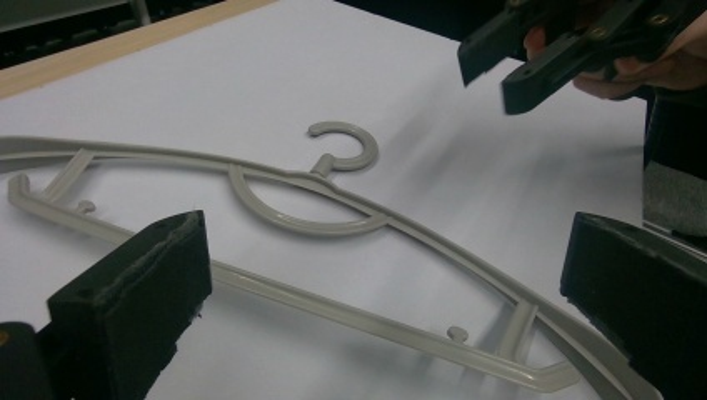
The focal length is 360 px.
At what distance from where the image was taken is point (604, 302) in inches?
3.13

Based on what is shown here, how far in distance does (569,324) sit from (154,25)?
0.570 meters

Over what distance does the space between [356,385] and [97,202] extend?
0.689 ft

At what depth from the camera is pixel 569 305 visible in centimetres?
22.7

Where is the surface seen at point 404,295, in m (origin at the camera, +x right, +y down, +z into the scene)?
(0.031, 0.058, 0.221)

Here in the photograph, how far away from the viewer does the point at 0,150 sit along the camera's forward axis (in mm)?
268

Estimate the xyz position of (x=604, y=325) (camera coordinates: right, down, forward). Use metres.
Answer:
(0.056, 0.028, 0.080)

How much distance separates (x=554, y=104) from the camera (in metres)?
0.401

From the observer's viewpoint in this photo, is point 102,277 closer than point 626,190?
Yes

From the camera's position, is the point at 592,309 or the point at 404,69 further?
the point at 404,69

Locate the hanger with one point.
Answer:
(334,219)

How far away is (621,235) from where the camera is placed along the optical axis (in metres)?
0.076

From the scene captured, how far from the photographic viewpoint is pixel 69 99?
0.320 m

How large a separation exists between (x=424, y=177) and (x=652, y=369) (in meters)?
0.233

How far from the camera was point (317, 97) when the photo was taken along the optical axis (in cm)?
36.6

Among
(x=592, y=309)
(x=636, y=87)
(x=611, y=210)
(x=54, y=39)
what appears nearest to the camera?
(x=592, y=309)

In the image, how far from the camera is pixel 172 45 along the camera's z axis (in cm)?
40.6

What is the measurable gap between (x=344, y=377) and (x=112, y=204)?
19.3 centimetres
